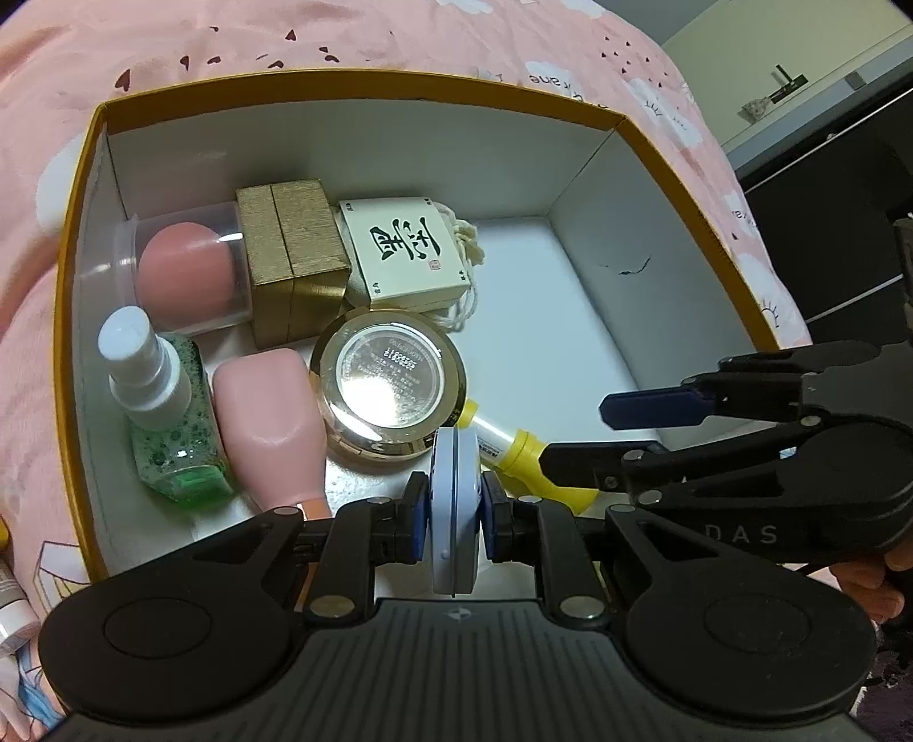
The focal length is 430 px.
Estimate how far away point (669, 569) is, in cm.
6.5
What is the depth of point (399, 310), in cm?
20.5
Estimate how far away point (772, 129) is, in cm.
130.5
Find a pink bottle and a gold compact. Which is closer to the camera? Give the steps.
Pink bottle: pixel (271, 423), depth: about 14.8 cm
Gold compact: pixel (388, 377), depth: about 19.1 cm
Depths: 14.8 < 19.1
Closer: pink bottle
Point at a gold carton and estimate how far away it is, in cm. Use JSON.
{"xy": [296, 253], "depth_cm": 16.0}
